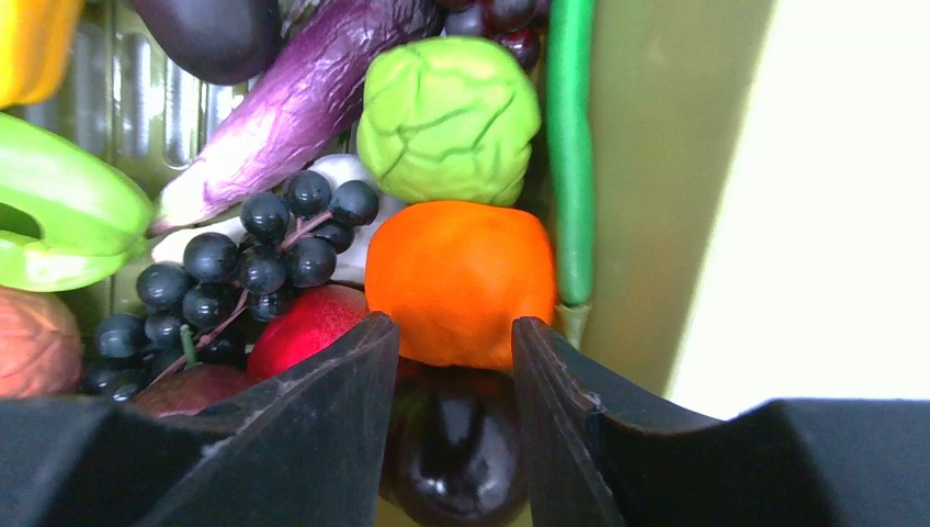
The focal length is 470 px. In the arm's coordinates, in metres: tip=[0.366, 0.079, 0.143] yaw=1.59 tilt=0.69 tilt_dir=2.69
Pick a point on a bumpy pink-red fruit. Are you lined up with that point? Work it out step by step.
Bumpy pink-red fruit: pixel (40, 337)
Where the gripper would land if it went straight down: (451, 317)
Gap right in the picture ≈ -0.133 m
Gap up in the picture ≈ -0.014 m
Picture right, in the arm's axes = (cos(yaw), sin(yaw)) = (cos(1.59), sin(1.59)) = (-0.019, 1.000)
Picture up, in the arm's axes = (-sin(yaw), cos(yaw)) = (-1.000, -0.019)
Move = gap right * picture right + gap up * picture up = -0.133 * (-0.019, 1.000) + (-0.014) * (-1.000, -0.019) = (0.017, -0.133) m
Target = tip + move = (0.366, 0.079) + (0.017, -0.133) = (0.383, -0.054) m
Length of the move = sqrt(0.017^2 + (-0.133)^2) = 0.134 m
Lined up (within 0.02 m)? 0.134 >= 0.02, so no
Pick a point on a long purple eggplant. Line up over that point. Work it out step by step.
Long purple eggplant: pixel (298, 109)
Where the gripper would land if it went straight down: (451, 317)
Gap right in the picture ≈ -0.039 m
Gap up in the picture ≈ 0.065 m
Picture right, in the arm's axes = (cos(yaw), sin(yaw)) = (cos(1.59), sin(1.59)) = (-0.019, 1.000)
Picture up, in the arm's axes = (-sin(yaw), cos(yaw)) = (-1.000, -0.019)
Move = gap right * picture right + gap up * picture up = -0.039 * (-0.019, 1.000) + 0.065 * (-1.000, -0.019) = (-0.064, -0.040) m
Target = tip + move = (0.366, 0.079) + (-0.064, -0.040) = (0.302, 0.039) m
Length of the move = sqrt((-0.064)^2 + (-0.040)^2) = 0.075 m
Lined up before moving (within 0.02 m)? 0.075 >= 0.02, so no
